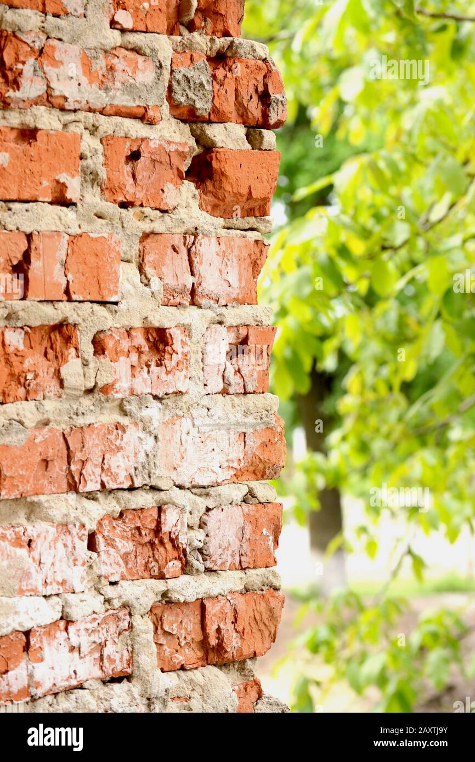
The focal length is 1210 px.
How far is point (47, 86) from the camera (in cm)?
111.9
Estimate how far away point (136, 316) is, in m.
1.167
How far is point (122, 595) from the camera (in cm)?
114.7
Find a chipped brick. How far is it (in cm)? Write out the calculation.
Position in the image: (141, 544)
Edges: (94, 552), (186, 535)
Apparent span = √((186 − 94)² + (552 − 535)²) = 94 px
Physical span ≈ 9.0 cm
Depth = focal length × physical span ÷ apparent span = 1210 × 9.0 ÷ 94 = 115.9 cm
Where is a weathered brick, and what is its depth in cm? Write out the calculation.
Position in the image: (215, 629)
Edges: (156, 642), (279, 615)
Apparent span = √((279 − 156)² + (642 − 615)²) = 126 px
Physical span ≈ 12.5 cm
Depth = focal length × physical span ÷ apparent span = 1210 × 12.5 ÷ 126 = 120.0 cm
